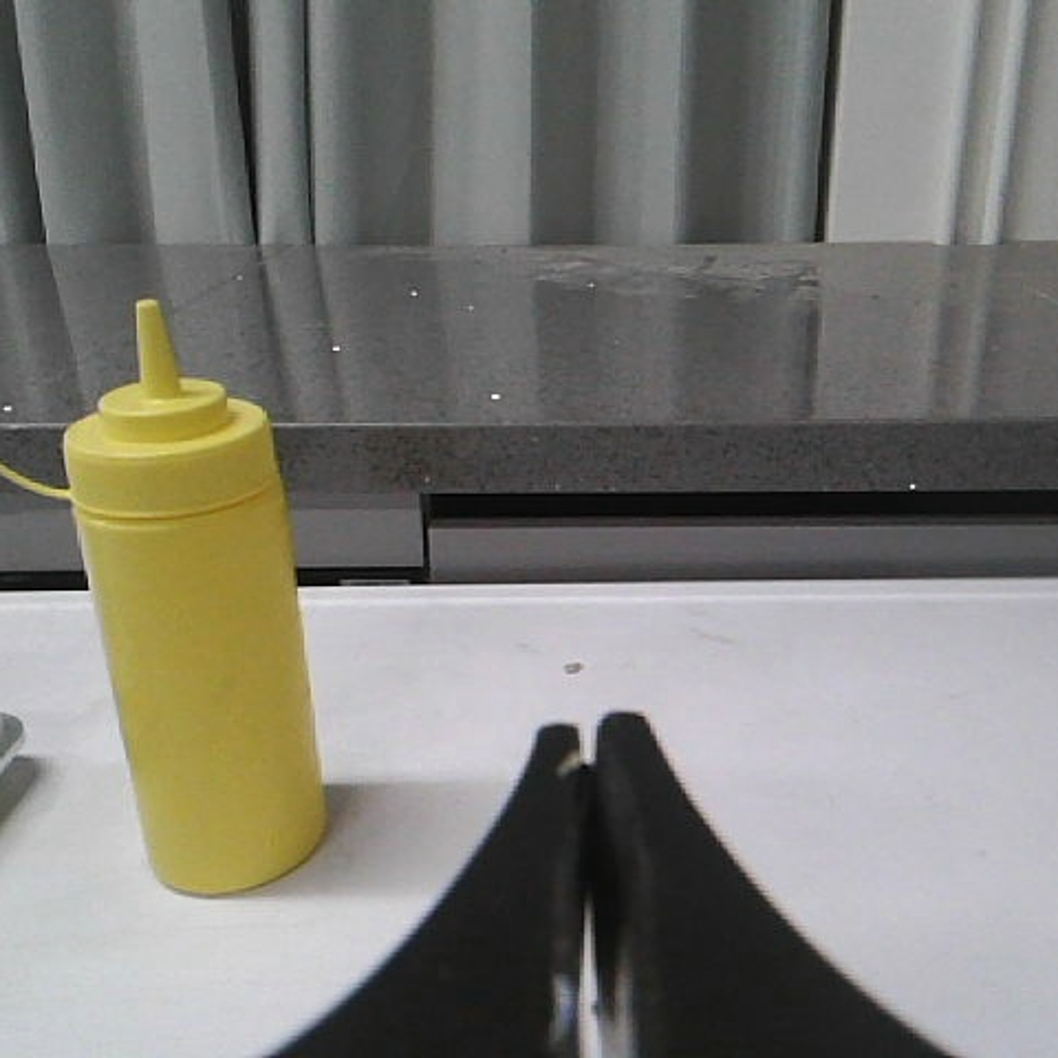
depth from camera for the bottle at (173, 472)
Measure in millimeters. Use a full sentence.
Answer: Seen from the camera, the bottle at (173, 472) lies at a depth of 322 mm.
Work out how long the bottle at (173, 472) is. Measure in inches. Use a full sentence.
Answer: Measured end to end, the bottle at (173, 472) is approximately 7.9 in.
